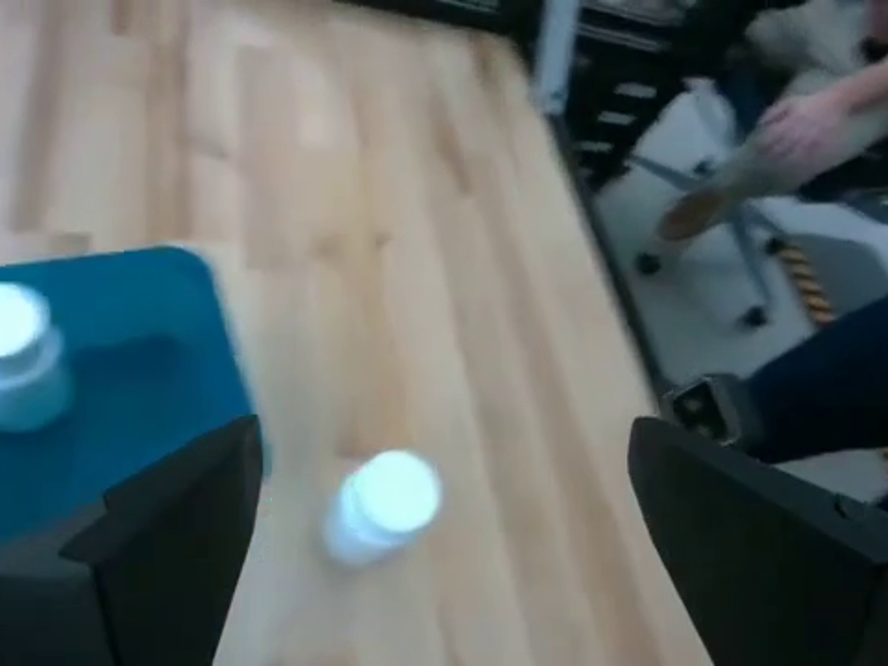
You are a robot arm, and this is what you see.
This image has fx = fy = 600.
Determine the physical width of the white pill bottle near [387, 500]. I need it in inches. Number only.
1.5

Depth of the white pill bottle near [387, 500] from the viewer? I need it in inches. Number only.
10.0

